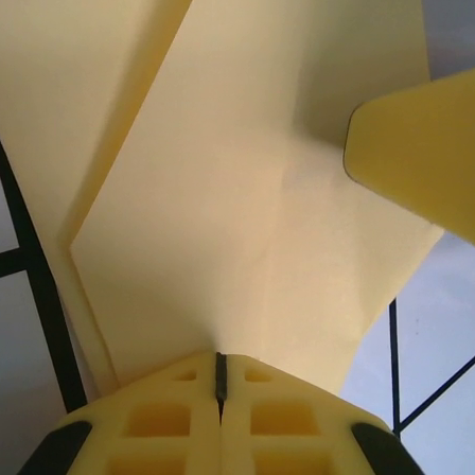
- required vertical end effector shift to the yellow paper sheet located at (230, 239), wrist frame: up: 0.03 meters
